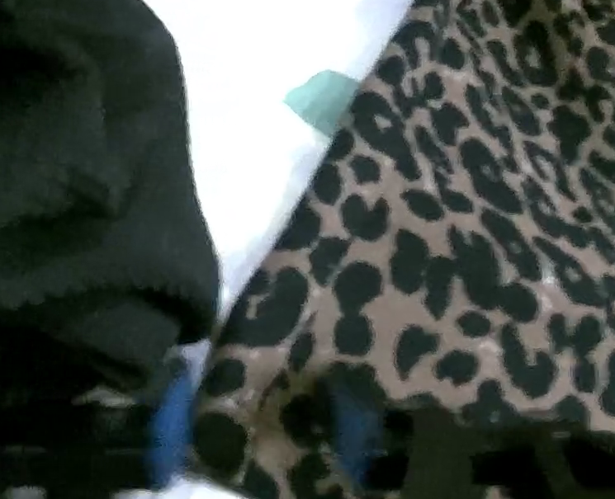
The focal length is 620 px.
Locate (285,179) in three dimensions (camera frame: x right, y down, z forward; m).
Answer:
(-0.007, -0.022, 0.196)

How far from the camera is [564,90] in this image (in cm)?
27.0

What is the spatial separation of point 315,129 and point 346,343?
3.10 inches

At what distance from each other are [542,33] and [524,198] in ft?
0.347

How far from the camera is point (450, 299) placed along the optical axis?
19.2 centimetres

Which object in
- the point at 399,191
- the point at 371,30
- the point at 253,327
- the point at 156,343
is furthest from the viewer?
the point at 371,30

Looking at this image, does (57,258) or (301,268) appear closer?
(57,258)

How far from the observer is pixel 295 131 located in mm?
207

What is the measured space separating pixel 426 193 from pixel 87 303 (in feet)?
0.468

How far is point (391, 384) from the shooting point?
0.569 feet

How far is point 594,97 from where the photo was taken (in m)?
0.263

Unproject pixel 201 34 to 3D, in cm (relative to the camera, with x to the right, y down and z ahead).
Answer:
(-3.7, -7.8, 20.9)

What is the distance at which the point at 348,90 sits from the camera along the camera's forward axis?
22.7 centimetres

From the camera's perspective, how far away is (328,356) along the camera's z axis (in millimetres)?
169

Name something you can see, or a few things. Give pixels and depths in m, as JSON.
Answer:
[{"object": "leopard-print garment", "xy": [579, 213], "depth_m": 0.237}]

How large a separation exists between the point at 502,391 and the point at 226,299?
9.2cm

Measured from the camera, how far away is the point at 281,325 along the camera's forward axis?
165mm

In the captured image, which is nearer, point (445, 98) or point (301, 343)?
point (301, 343)
